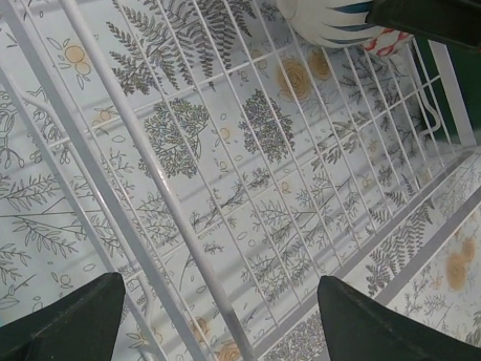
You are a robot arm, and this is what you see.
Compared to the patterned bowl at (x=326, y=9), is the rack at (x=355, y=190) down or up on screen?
down

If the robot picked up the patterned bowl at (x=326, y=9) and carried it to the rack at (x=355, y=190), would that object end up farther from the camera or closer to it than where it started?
farther

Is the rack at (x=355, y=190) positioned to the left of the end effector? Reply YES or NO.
NO

